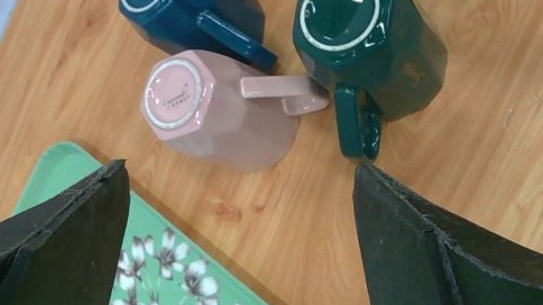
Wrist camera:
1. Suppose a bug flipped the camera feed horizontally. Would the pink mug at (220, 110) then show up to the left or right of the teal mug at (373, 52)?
right
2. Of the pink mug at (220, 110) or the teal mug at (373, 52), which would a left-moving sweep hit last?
the pink mug
